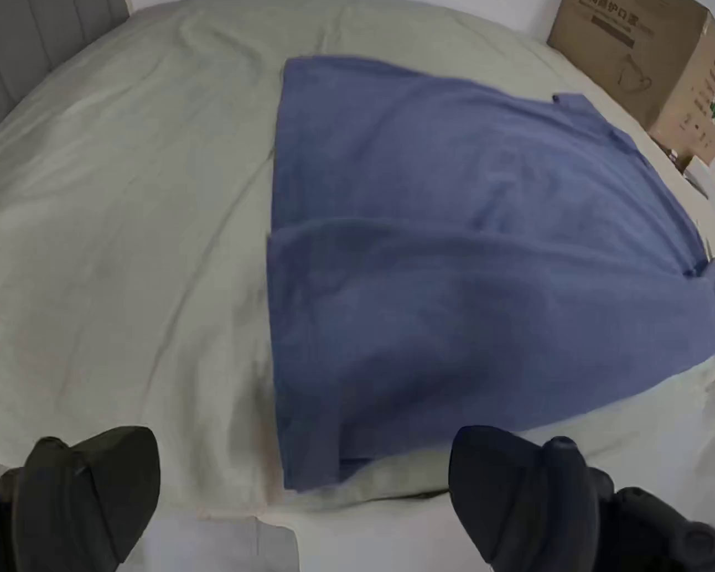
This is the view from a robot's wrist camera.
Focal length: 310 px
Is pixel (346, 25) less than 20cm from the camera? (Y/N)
N

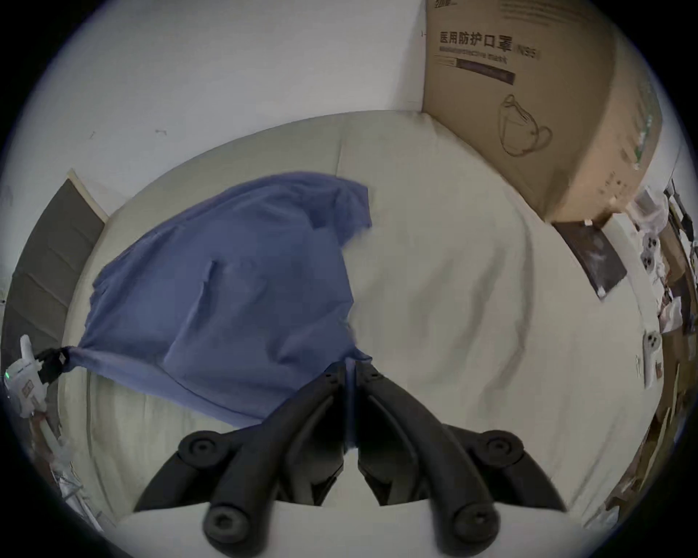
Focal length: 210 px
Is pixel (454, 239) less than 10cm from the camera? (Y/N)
N

